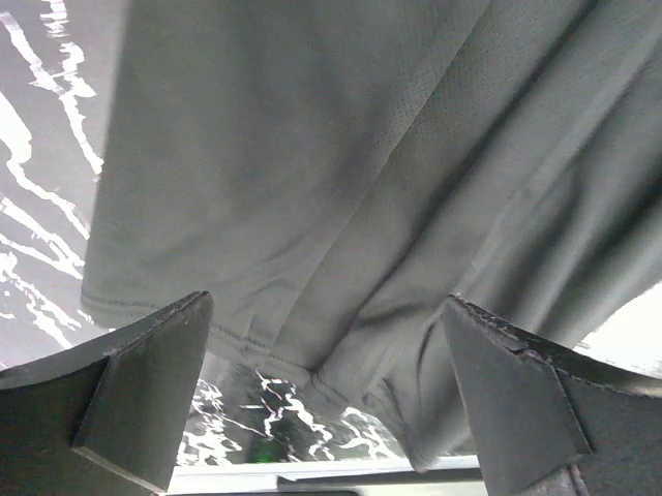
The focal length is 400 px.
Tell me if the point at <465, 42> is beyond 6 cm from the camera. yes
Which of these two is further from the camera: the point at <68, 453>, the point at <58, 230>? Reply in plain English. the point at <58, 230>
Is the point at <19, 128> out past 30 cm from the camera? no
I need to know: is the point at <357, 125> nearer the camera than the point at <434, 225> is? yes
What's the camera depth reading for the point at <317, 214>, in cm? Reply in plain English. I'd estimate 17.4 cm.
